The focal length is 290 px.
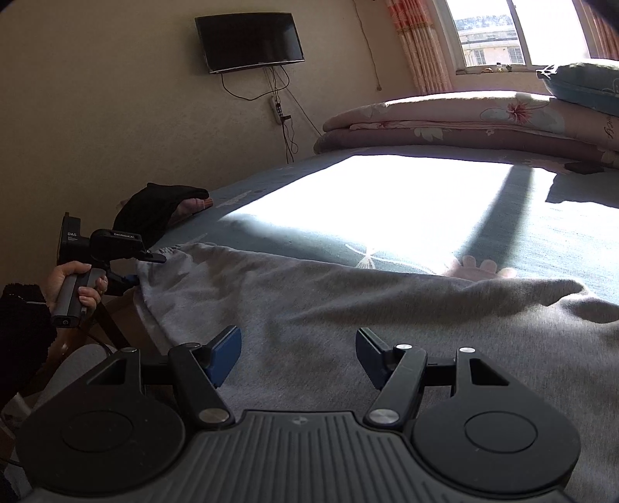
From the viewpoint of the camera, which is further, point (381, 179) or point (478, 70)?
point (478, 70)

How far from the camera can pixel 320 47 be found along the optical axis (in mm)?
1780

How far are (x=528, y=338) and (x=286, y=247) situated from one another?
34.5 cm

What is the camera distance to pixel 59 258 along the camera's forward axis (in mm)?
308

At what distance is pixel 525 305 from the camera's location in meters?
0.189

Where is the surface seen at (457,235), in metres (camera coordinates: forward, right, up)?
(0.338, 0.207, 0.040)

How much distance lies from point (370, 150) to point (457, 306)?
990 mm

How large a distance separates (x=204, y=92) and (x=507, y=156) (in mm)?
1622

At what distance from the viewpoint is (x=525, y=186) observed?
1.363 ft

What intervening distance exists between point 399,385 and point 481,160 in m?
0.788

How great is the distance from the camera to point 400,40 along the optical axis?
1.926m

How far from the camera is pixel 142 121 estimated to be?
1313 millimetres

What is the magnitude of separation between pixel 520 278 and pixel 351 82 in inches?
93.37

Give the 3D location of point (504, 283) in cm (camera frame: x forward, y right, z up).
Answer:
(21.3, 18.5, -1.6)

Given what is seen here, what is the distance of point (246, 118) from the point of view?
1654 mm

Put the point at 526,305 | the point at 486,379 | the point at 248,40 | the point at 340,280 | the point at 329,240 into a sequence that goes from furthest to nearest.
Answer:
the point at 248,40 > the point at 329,240 > the point at 340,280 > the point at 526,305 > the point at 486,379

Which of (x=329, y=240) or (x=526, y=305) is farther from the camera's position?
(x=329, y=240)

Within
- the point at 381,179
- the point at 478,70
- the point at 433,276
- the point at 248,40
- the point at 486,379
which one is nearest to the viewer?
the point at 486,379

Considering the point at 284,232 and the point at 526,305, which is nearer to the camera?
the point at 526,305

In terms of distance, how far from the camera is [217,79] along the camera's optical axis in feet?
4.831

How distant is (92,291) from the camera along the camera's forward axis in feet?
1.052

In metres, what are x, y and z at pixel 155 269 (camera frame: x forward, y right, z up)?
(0.462, -0.255, -0.006)

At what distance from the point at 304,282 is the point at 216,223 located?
1.418 feet
